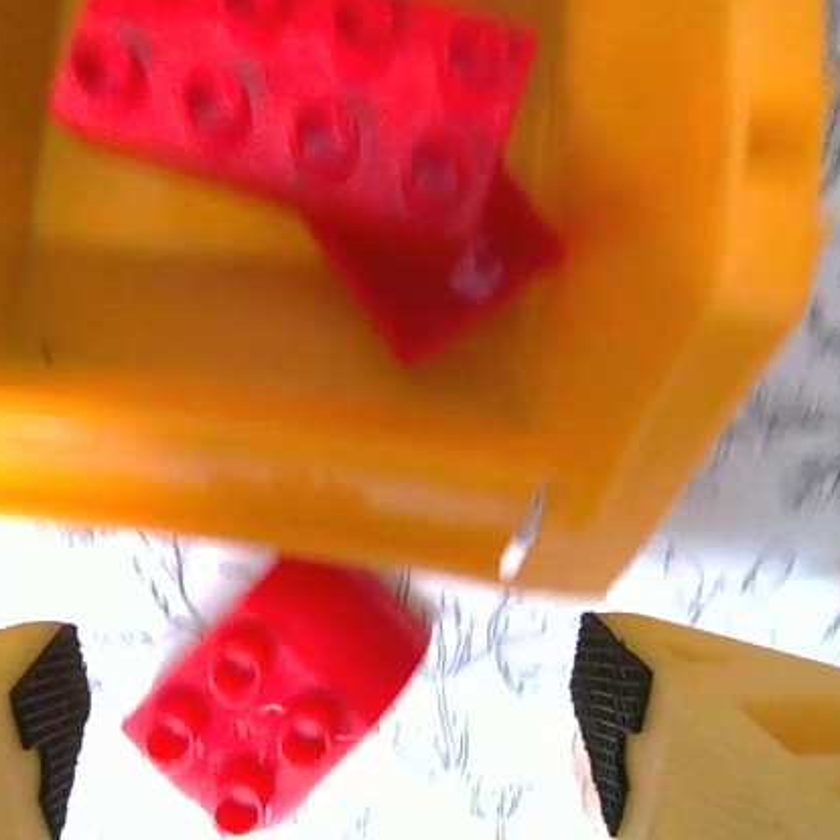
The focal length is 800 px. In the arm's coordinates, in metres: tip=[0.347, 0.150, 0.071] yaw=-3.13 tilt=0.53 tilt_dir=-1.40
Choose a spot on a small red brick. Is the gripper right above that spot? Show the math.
Small red brick: at (266, 688)
Going straight down, the gripper lands at: (352, 574)
Error right in the picture ≈ -0.015 m
Error up in the picture ≈ -0.018 m
Picture right, in the arm's axes = (cos(yaw), sin(yaw)) = (cos(-3.13), sin(-3.13)) = (-1.000, -0.012)
Picture up, in the arm's axes = (-sin(yaw), cos(yaw)) = (0.012, -1.000)
Move = error right × picture right + error up × picture up = -0.015 × (-1.000, -0.012) + (-0.018) × (0.012, -1.000) = (0.015, 0.018) m
Target = tip + move = (0.347, 0.150) + (0.015, 0.018) = (0.362, 0.168) m
Distance to move = √(0.015² + 0.018²) = 0.023 m
Lined up (within 0.02 m)? 0.023 ≥ 0.02, so no
